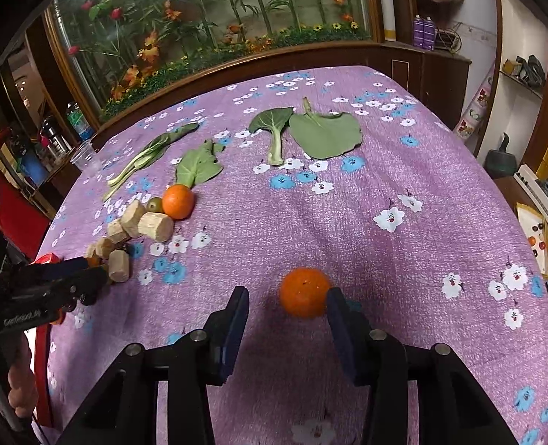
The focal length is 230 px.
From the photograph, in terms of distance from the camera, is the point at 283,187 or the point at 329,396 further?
the point at 283,187

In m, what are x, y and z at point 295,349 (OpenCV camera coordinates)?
(0.013, 0.083, 0.131)

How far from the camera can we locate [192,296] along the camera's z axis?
17.3cm

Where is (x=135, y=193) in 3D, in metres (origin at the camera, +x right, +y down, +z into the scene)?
(-0.218, -0.049, 0.307)

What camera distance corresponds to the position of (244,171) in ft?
0.856

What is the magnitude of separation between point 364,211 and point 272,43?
4.007ft

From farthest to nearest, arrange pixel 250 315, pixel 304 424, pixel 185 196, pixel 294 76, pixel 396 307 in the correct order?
pixel 294 76 → pixel 185 196 → pixel 250 315 → pixel 396 307 → pixel 304 424

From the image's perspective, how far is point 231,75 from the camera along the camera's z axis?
1.012 meters

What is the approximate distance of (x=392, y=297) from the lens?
13.5 centimetres

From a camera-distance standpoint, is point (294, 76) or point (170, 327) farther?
point (294, 76)

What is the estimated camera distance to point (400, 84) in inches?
38.85

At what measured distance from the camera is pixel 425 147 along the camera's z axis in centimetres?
21.9

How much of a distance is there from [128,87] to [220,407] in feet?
5.029

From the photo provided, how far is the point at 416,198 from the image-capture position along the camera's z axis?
17.9 cm

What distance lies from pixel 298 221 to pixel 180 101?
1249mm

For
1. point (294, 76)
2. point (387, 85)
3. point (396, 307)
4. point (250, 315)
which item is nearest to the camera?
point (396, 307)

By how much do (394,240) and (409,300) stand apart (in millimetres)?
50

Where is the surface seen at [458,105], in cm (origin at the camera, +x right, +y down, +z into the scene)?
(117.7, -79.4, 95.0)

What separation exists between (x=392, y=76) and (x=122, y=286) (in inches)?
58.25

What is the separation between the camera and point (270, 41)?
0.929 meters

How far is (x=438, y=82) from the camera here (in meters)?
0.861

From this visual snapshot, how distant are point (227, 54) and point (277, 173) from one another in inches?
45.74

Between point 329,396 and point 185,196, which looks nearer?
point 329,396
